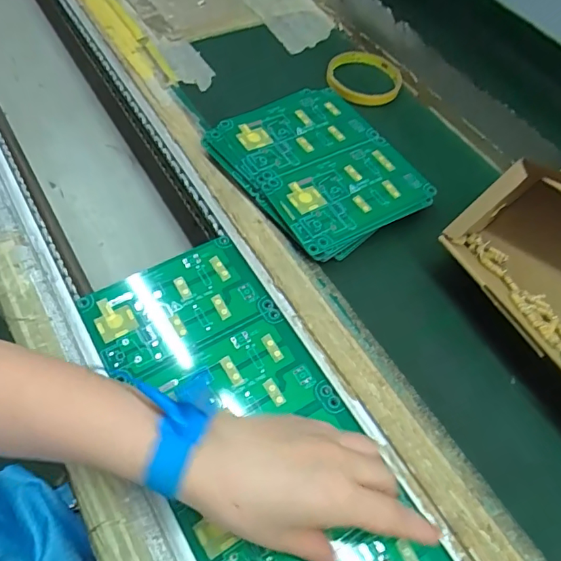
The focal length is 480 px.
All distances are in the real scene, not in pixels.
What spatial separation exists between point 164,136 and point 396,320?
291mm

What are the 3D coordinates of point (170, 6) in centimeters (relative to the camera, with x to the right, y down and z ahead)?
(-13.7, -34.0, 59.7)

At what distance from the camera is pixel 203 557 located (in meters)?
0.302

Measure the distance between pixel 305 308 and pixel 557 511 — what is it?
22.2 cm

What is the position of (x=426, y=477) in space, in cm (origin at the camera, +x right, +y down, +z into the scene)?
(9.9, 13.3, 32.6)

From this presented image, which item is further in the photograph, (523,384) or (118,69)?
(118,69)

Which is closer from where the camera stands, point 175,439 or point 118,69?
point 175,439

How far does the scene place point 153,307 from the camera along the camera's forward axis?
0.387 meters

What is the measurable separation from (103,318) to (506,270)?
33.4 cm

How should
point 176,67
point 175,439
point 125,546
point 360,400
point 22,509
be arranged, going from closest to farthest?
point 175,439 < point 125,546 < point 360,400 < point 22,509 < point 176,67

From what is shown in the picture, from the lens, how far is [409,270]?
1.363 feet

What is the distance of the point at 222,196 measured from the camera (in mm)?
438

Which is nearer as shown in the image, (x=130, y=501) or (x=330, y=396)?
(x=130, y=501)

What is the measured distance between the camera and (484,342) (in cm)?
38.8

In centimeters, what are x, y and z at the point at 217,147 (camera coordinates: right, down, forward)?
(-5.9, -12.4, 44.9)

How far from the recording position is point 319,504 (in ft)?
0.845

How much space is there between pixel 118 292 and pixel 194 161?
0.148 meters

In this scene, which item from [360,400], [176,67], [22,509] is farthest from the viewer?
[176,67]

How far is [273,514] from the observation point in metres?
0.253

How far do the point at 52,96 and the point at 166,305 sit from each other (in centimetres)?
47.8

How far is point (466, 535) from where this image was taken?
309 mm

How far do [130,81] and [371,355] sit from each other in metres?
0.390

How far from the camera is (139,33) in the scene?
1.847 ft
